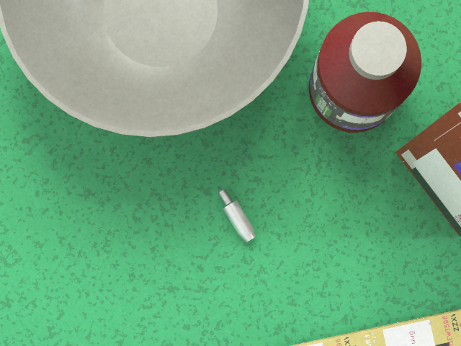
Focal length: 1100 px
Can you tell if the bottle at pixel (364, 71) is closer to the camera than the plug at pixel (237, 217)? (Y/N)
Y.
depth of the spot at (24, 1)
(Unit: cm)
About 68.7 centimetres from the camera.
Report the depth value at the spot at (370, 39). (Unit: cm)
Close to 60.2 centimetres.
Quick one: depth of the spot at (29, 77)? (Unit: cm)
Approximately 64.6 centimetres.
Please compute the straight-line distance between the plug at pixel (237, 217) and the bottle at pixel (364, 71). (Unit: cm)
About 15.2 centimetres apart.
So how far away from us is the spot at (79, 81) in this picture? (Unit: cm)
Around 70.0 centimetres.
